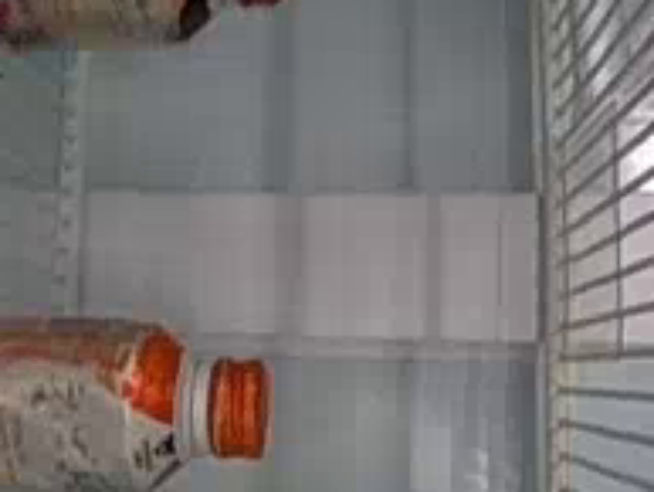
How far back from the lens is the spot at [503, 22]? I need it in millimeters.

455

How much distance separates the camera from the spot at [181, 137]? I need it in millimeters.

447

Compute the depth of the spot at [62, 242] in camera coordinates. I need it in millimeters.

421

